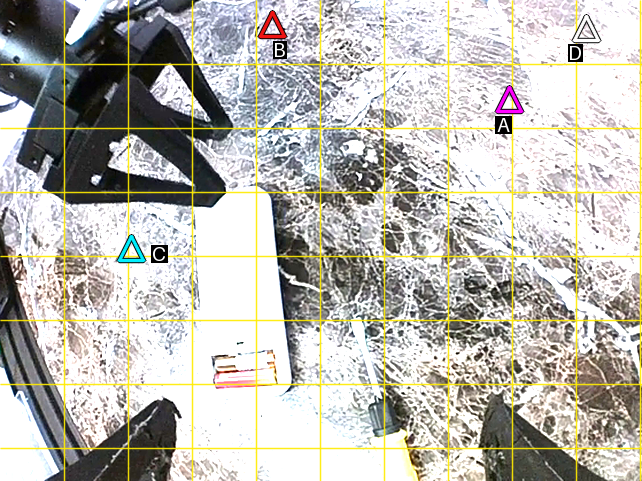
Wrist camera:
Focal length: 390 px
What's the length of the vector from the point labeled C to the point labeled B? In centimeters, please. 24.0 cm.
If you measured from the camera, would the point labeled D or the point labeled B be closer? The point labeled D.
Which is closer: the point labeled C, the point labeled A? The point labeled A.
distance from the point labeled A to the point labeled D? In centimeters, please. 10.4 cm.
